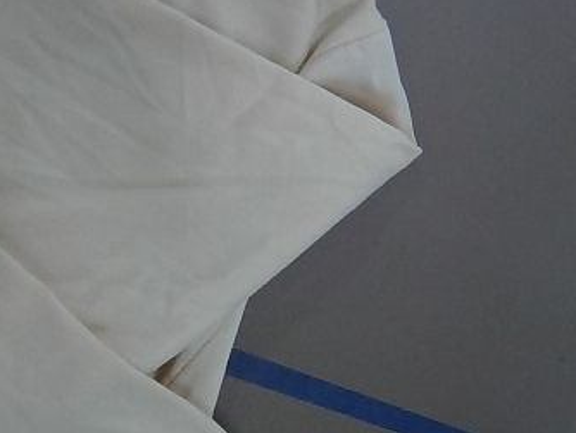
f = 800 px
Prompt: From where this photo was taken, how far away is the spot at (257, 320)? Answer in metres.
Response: 0.314

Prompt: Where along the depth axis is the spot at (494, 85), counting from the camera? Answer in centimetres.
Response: 37.6

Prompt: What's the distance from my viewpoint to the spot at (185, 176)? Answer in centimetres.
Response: 30.2

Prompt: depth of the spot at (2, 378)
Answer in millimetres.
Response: 270

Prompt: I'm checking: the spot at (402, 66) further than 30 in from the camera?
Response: no

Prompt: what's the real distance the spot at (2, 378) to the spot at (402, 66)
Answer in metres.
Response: 0.204

